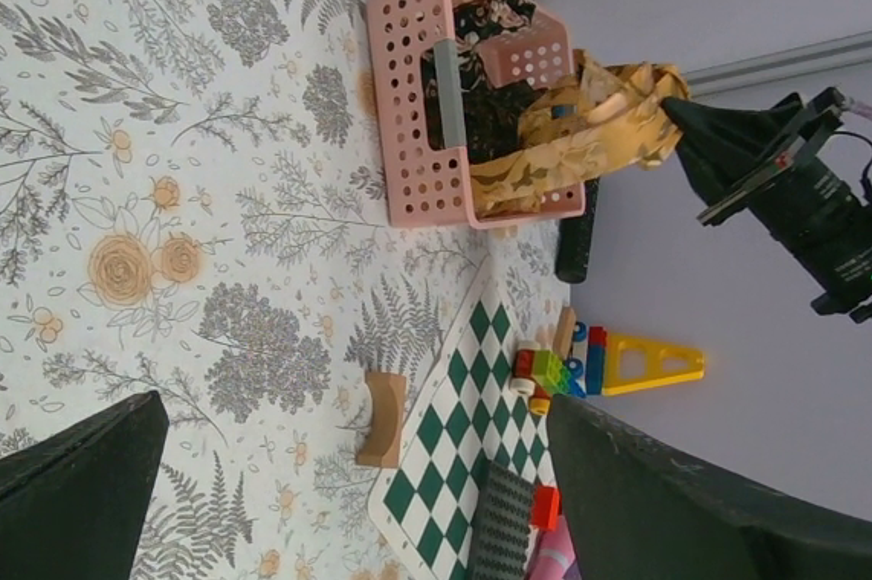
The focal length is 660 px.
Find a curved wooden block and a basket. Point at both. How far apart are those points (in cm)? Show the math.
Curved wooden block: pixel (387, 385), depth ~ 53.4 cm
Basket: pixel (408, 12), depth ~ 52.4 cm
Gap in the image plane ~ 29.9 cm
Depth gap = 53.4 - 52.4 = 1.0 cm
Total distance = sqrt(gap in the image plane**2 + depth gap**2) = sqrt(29.9**2 + 1.0**2) = 29.9 cm
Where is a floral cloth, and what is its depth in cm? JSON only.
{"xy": [49, 217], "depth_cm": 32.5}
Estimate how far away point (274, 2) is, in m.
0.459
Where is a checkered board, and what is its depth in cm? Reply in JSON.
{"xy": [472, 423], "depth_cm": 68.5}
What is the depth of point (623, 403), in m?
0.914
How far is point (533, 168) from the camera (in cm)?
52.3
